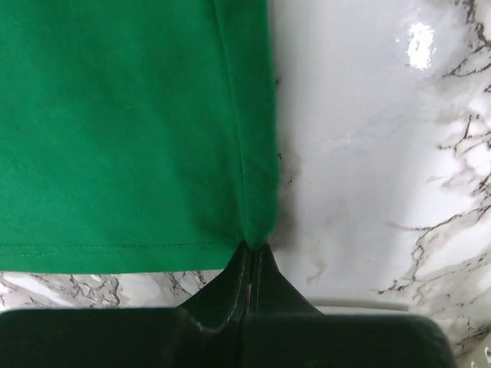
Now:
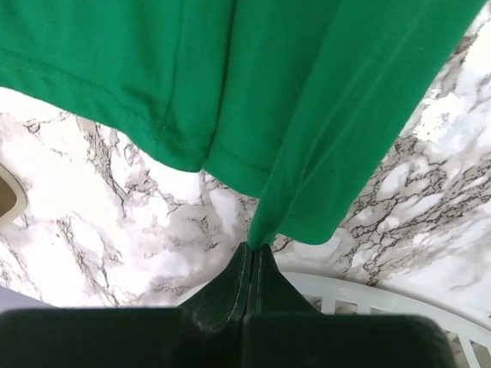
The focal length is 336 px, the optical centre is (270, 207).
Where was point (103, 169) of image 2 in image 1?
out of view
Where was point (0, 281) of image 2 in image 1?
out of view
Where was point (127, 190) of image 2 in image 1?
out of view
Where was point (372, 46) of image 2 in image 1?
out of view
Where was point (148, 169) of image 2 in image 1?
out of view
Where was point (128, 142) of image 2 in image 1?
out of view
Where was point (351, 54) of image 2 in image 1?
out of view
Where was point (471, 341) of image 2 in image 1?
hidden
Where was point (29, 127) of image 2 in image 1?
out of view
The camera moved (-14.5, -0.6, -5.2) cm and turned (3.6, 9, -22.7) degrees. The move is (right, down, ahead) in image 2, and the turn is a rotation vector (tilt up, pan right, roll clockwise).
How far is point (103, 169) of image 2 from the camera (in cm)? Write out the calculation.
In image 1: out of view, so can't triangulate
Estimated depth ~ 21.9 cm
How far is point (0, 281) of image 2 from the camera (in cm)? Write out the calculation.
In image 1: out of view, so can't triangulate
Estimated depth ~ 36.7 cm
